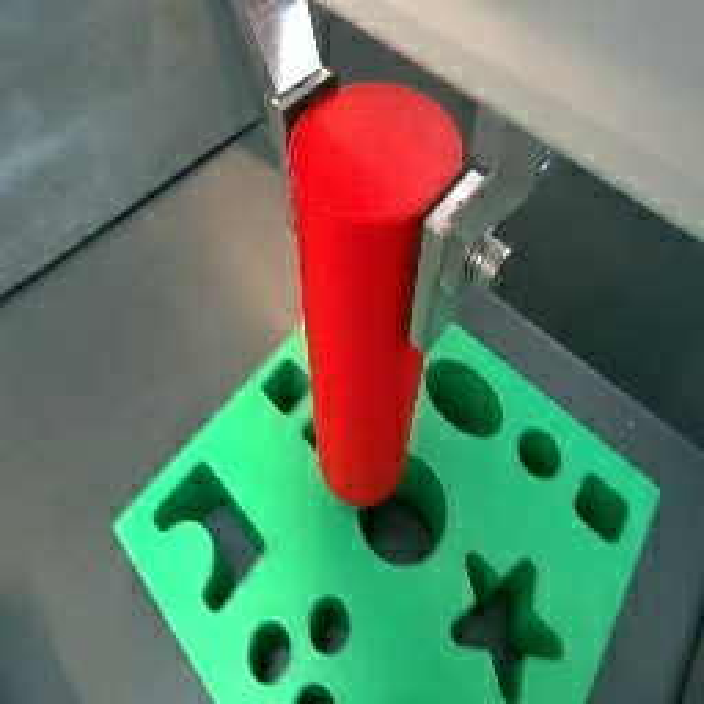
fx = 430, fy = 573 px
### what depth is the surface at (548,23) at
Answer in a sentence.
The surface at (548,23) sits 64 millimeters from the camera.

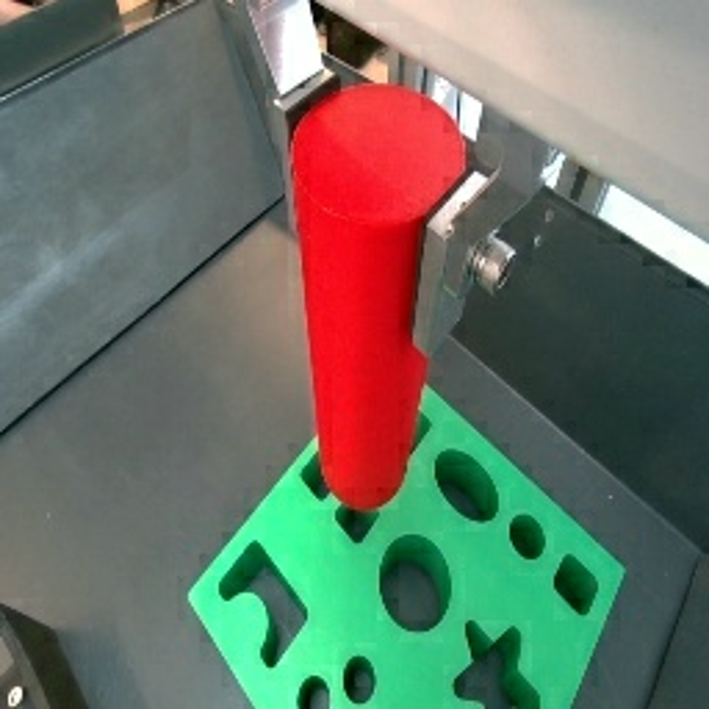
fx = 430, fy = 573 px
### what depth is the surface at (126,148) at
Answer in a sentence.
The surface at (126,148) sits 490 millimeters from the camera.

